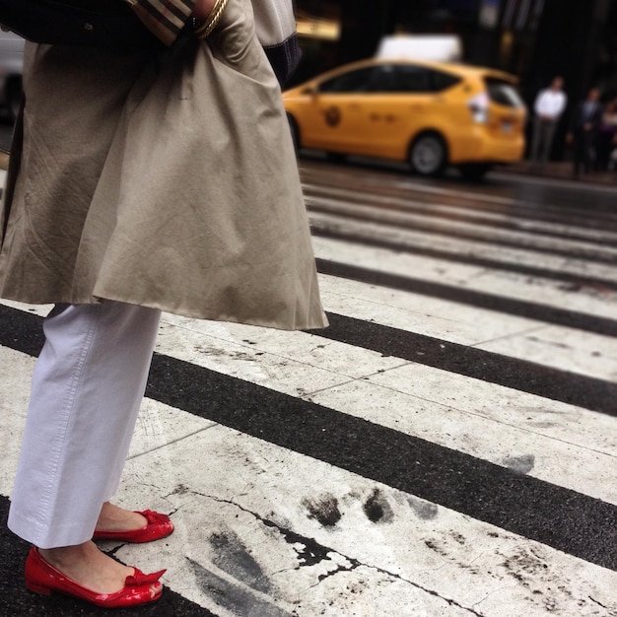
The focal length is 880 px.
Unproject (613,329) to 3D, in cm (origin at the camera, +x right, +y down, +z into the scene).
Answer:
(171, 12, 492)

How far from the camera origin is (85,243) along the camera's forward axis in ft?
5.57

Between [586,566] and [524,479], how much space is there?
0.46 meters

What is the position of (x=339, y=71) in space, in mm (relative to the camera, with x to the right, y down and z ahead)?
(503, -3837, 14211)

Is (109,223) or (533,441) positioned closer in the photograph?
(109,223)

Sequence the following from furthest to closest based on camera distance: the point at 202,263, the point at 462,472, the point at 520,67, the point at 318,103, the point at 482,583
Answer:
the point at 520,67
the point at 318,103
the point at 462,472
the point at 482,583
the point at 202,263

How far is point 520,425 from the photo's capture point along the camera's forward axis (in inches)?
121

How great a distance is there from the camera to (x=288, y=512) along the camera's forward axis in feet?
7.71

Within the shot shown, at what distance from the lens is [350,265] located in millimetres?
5250

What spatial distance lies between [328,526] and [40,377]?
90cm

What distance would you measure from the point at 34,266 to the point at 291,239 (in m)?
0.52

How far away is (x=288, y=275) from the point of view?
5.58 feet

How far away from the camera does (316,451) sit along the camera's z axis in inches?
106

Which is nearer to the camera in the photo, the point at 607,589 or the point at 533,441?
the point at 607,589

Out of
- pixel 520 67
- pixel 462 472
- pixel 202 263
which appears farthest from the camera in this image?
pixel 520 67

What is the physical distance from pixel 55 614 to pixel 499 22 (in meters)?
20.7

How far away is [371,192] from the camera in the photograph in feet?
32.3

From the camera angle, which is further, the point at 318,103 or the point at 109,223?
the point at 318,103

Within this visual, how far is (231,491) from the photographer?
2.43m

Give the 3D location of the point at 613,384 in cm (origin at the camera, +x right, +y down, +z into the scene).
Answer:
(140, 35, 404)

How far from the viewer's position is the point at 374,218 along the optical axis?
303 inches

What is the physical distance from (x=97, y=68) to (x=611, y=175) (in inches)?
687

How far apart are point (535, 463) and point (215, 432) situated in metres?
1.02
